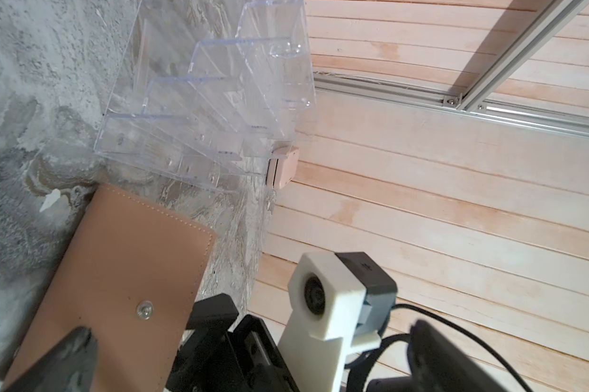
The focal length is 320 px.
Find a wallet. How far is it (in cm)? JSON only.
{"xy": [137, 252], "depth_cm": 17.4}
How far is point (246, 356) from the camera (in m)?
0.20
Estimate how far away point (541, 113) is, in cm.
70.3
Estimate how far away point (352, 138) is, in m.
0.81
